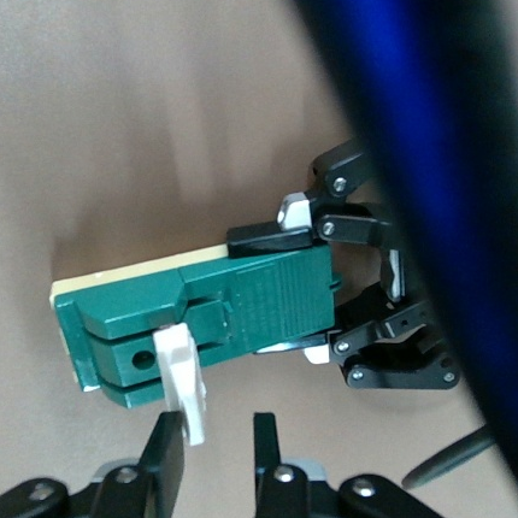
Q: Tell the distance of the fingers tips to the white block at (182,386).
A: Around 0.023 m to the white block at (182,386).
